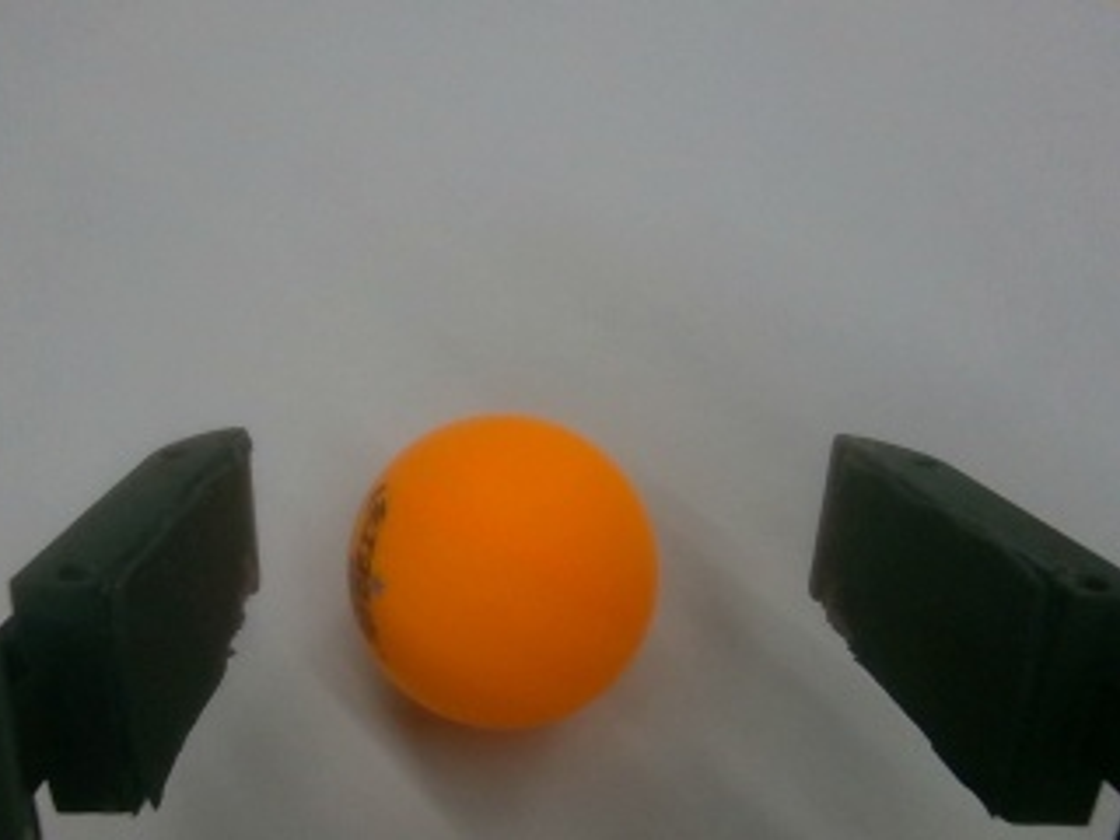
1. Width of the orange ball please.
3.6 cm
